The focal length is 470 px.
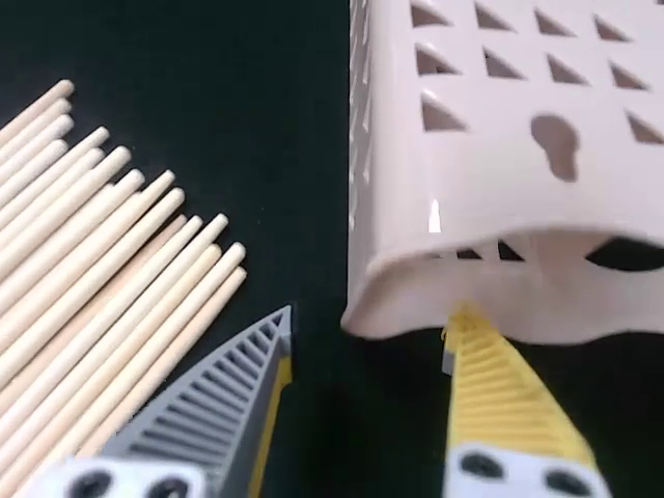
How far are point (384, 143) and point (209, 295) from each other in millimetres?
80

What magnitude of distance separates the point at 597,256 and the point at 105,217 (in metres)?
0.179

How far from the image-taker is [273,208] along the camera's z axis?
0.565ft

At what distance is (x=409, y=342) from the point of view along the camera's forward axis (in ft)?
0.507

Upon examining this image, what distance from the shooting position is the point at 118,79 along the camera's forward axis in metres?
0.189

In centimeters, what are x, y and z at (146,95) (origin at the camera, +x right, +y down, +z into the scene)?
(-6.9, -5.8, 18.7)

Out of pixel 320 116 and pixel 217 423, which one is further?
pixel 320 116

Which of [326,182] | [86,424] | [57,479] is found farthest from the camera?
[326,182]

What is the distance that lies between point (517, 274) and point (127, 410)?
0.135 m

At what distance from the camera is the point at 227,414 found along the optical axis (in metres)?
0.090

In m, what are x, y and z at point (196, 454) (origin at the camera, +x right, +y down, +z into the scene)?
(-0.021, 0.036, 0.080)

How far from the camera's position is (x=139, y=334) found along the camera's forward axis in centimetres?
14.5

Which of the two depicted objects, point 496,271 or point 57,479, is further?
point 496,271

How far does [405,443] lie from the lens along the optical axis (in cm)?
14.2

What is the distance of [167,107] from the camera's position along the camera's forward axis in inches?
7.33

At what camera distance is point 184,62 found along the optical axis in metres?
0.196

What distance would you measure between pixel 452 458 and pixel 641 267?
0.475ft
